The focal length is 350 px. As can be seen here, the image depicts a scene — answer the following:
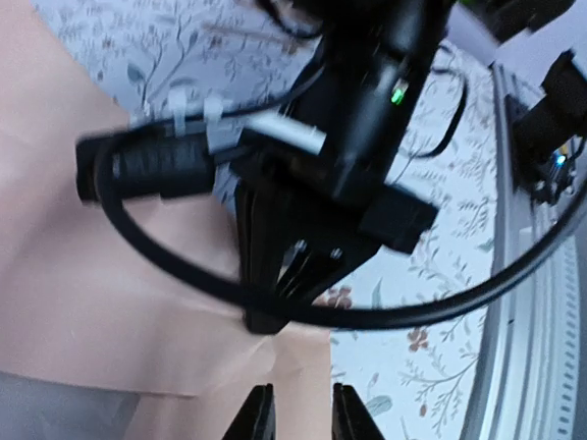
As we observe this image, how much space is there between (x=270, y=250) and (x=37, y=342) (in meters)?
0.140

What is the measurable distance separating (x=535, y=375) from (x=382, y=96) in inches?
10.42

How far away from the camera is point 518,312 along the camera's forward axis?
25.1cm

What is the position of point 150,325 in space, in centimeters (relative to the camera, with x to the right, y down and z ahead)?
(-7.6, 5.6, 16.8)

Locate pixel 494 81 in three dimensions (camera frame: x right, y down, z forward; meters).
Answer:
(0.317, -0.220, 0.457)

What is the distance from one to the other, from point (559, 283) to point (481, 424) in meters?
0.186

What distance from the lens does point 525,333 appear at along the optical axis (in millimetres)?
242

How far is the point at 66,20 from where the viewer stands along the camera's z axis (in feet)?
0.894

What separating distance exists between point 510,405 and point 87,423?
28.7 centimetres

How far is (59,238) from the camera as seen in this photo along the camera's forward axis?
17.3 centimetres

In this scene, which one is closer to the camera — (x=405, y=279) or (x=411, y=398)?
(x=411, y=398)

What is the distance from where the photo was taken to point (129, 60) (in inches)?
10.44

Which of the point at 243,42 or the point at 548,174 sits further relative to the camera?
the point at 548,174

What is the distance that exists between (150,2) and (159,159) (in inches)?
12.75

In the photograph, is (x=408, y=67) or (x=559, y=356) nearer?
(x=408, y=67)

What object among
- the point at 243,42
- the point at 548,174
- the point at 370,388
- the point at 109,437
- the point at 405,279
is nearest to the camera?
the point at 109,437

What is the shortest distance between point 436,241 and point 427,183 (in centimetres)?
5.8

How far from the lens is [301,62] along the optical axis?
1.061 feet

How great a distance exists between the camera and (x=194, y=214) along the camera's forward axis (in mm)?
199

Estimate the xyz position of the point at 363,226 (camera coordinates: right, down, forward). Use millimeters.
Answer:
(27, 3, 135)

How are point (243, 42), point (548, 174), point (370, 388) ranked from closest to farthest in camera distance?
point (370, 388) < point (243, 42) < point (548, 174)

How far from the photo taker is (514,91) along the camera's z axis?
0.469 metres

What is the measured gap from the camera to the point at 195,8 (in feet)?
1.078
